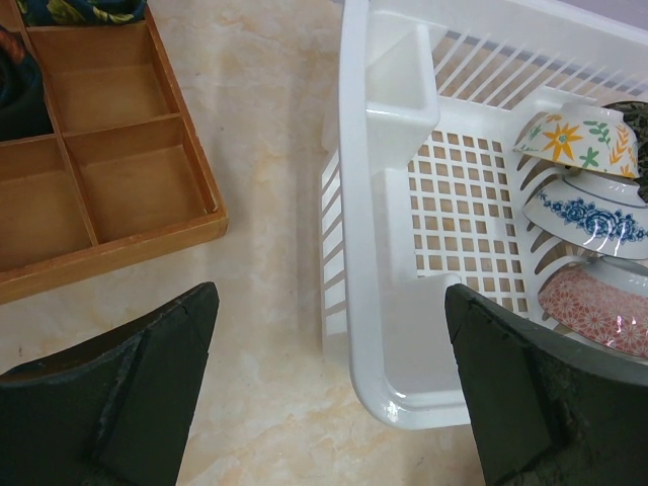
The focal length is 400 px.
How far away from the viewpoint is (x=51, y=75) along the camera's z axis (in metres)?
0.312

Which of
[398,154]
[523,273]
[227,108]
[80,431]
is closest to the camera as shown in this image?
[80,431]

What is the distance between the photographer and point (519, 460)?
90mm

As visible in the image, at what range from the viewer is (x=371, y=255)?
0.670 ft

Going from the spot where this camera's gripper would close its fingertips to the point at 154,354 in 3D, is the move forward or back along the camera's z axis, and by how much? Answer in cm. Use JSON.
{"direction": "back", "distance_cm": 5.0}

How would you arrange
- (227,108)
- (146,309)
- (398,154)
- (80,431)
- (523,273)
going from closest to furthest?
(80,431)
(146,309)
(398,154)
(227,108)
(523,273)

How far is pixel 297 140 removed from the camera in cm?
37.7

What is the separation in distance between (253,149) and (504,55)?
248mm

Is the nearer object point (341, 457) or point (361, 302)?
point (361, 302)

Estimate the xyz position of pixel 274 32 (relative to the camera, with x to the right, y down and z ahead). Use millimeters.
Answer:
(-56, -216, 402)

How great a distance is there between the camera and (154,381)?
9.9 centimetres

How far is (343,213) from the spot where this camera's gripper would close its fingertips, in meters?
0.068

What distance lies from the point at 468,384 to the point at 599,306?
282 mm

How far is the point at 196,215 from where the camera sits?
1.057 feet

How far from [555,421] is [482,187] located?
1.268 feet

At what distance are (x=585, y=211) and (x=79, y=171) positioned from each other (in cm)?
42.1

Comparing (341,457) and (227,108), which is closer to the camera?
(341,457)

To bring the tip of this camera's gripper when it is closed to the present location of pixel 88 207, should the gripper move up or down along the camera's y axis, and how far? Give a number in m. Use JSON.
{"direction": "up", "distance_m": 0.045}

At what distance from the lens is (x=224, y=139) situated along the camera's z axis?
1.157 feet

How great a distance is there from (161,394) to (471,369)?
0.090m

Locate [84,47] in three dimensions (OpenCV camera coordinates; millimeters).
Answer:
(-189, -151, 301)

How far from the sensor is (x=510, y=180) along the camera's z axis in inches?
17.38

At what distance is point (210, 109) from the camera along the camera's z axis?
35.6cm

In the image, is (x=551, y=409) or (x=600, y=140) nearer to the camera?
(x=551, y=409)

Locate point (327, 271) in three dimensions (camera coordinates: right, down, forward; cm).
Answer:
(-0.1, 2.3, 32.3)

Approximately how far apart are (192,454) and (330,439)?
104 mm

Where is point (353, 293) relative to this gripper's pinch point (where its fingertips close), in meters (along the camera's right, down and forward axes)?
(0.011, 0.005, 0.048)
